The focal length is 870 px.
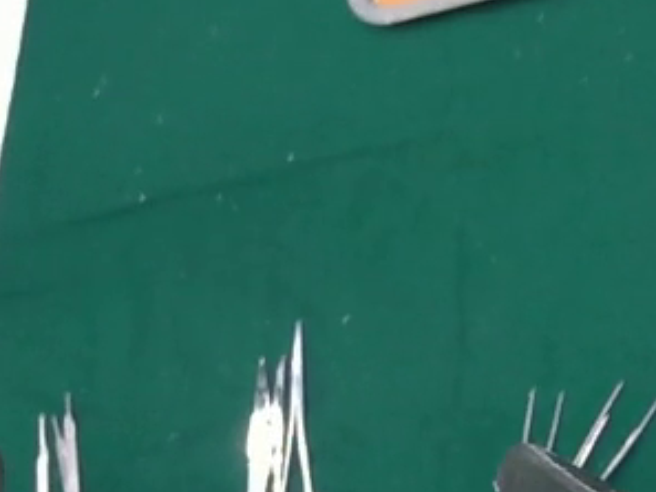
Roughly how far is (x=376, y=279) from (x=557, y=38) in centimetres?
17.9

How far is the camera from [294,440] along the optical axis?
1.708 ft

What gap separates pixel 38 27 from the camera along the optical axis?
2.701 ft

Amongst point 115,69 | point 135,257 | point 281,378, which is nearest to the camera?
point 281,378

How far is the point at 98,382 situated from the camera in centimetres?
61.4

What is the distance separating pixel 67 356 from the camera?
2.092 ft

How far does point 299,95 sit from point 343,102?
0.038 metres

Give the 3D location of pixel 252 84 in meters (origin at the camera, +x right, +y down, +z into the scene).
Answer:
(-0.057, -0.117, 0.658)

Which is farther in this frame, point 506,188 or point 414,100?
point 414,100

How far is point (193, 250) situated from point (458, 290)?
203 millimetres

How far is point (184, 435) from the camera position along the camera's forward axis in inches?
22.01

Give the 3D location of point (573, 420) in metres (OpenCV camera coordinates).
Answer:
(0.126, 0.091, 0.452)

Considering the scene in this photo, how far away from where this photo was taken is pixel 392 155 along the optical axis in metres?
0.573

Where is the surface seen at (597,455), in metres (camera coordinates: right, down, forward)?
(0.135, 0.106, 0.439)

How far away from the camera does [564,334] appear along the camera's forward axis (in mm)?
473

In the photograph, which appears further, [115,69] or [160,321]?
[115,69]

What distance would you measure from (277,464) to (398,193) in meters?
0.185

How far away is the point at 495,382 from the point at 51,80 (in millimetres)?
506

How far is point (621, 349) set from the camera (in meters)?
0.456

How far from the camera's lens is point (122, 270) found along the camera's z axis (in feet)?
2.119

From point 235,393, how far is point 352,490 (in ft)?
0.355

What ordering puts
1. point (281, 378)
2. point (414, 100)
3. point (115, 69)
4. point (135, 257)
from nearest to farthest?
1. point (281, 378)
2. point (414, 100)
3. point (135, 257)
4. point (115, 69)
